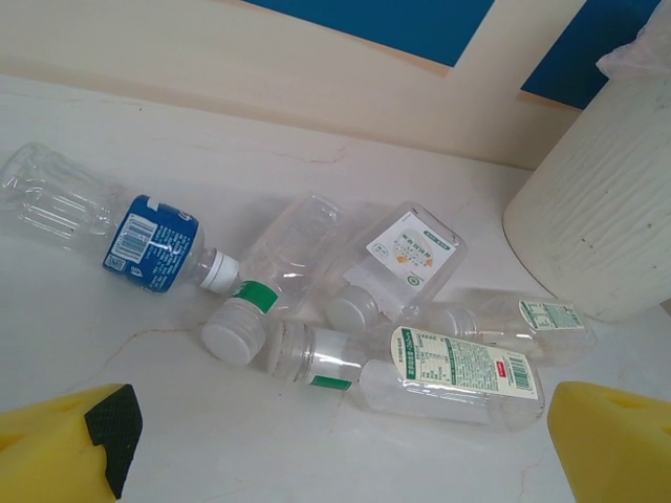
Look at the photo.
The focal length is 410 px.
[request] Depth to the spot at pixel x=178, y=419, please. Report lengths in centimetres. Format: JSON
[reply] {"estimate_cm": 25.9}
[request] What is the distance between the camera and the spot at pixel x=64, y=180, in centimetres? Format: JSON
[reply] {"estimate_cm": 25.7}
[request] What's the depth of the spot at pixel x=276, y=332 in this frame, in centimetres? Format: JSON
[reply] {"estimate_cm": 28.1}
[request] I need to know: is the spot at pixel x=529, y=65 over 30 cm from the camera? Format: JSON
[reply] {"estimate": true}
